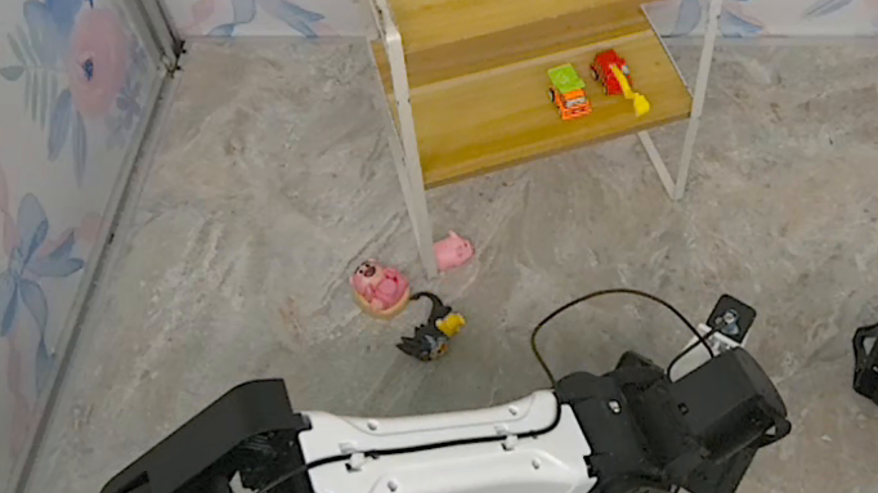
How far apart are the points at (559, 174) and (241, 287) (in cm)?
36.6
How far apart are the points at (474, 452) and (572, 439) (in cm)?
7.1
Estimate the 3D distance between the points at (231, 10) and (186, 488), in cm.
87.7
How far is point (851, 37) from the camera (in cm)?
127.6
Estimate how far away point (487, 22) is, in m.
0.785
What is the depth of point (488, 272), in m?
1.027
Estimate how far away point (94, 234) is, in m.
1.111
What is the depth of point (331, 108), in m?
1.171
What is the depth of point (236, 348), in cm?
96.5
